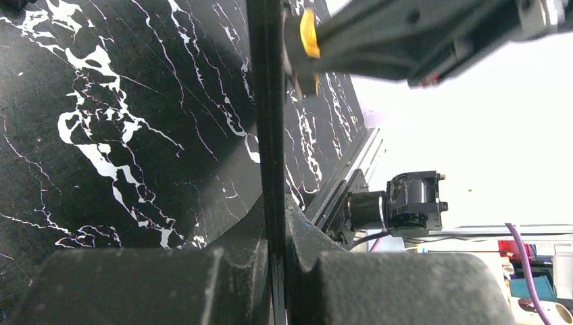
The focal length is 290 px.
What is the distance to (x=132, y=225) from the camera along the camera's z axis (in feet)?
0.673

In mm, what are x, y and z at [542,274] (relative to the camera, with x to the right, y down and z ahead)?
(2323, 970, 2568)

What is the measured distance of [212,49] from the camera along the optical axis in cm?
29.6

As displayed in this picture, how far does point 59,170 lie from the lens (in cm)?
17.4

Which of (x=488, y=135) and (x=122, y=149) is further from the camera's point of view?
(x=488, y=135)

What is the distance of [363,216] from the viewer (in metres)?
0.462

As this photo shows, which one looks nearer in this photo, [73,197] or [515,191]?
[73,197]

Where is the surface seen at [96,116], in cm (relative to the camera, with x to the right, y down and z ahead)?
(-12.5, -3.3, 19.6)

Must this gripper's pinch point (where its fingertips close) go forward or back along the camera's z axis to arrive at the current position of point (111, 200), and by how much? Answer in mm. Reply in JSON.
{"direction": "forward", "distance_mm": 46}

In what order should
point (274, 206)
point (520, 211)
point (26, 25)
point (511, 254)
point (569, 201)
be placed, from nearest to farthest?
point (274, 206)
point (26, 25)
point (569, 201)
point (520, 211)
point (511, 254)

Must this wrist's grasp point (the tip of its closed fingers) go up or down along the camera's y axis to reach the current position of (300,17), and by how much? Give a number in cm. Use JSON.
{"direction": "up", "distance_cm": 10.2}

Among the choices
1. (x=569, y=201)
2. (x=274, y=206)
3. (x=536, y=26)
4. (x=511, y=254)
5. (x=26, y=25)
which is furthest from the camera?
(x=511, y=254)

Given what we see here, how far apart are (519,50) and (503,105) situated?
0.340ft

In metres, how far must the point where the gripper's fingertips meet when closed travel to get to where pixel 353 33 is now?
0.107

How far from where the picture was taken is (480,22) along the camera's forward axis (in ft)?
0.480

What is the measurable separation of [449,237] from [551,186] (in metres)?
0.234

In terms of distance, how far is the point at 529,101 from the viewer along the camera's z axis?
1.826ft

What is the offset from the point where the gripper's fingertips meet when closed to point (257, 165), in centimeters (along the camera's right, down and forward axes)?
(-2.5, -1.7, 17.8)

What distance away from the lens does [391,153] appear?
0.736m

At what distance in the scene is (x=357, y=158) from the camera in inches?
22.98

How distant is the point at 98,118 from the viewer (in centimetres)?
19.7

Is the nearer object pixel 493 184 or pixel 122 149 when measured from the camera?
pixel 122 149

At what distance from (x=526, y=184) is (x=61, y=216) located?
80.4cm

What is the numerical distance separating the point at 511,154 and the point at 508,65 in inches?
7.44

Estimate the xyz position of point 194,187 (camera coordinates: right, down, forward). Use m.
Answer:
(-0.075, 0.020, 0.254)

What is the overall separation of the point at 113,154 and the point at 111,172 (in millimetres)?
12

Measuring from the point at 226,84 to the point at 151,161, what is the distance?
0.122 m
